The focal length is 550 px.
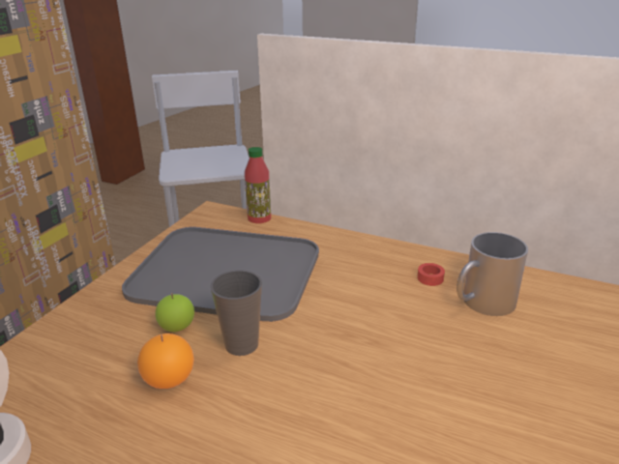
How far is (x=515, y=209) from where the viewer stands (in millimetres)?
1293

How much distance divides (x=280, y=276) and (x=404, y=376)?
0.313 meters

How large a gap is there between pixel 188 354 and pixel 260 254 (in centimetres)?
34.8

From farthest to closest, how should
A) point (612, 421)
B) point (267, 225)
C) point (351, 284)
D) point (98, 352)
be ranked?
1. point (267, 225)
2. point (351, 284)
3. point (98, 352)
4. point (612, 421)

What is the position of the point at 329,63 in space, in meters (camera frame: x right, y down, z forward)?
(0.048, -0.407, 1.324)

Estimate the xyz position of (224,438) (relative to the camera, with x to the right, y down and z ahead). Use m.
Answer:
(-0.106, 0.257, 0.685)

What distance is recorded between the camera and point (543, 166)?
1.223 metres

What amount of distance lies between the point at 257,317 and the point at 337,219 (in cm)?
75.4

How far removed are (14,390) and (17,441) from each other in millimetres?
140

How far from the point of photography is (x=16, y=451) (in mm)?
632

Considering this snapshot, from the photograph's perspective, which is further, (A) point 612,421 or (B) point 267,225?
(B) point 267,225

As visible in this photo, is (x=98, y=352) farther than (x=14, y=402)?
Yes

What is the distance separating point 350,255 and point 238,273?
0.310 meters

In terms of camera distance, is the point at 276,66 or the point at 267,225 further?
the point at 276,66

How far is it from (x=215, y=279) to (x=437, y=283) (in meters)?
0.403

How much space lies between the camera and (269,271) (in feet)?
3.322

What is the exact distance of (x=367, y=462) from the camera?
2.137 ft

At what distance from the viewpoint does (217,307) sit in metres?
0.779

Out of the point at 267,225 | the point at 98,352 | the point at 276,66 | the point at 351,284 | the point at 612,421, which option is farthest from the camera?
the point at 276,66

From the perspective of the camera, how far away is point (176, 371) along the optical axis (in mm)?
729

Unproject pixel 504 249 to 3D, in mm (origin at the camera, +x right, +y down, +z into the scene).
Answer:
(327, 30, 921)

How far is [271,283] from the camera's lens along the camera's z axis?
0.977 metres

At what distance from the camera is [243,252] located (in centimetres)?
107.1
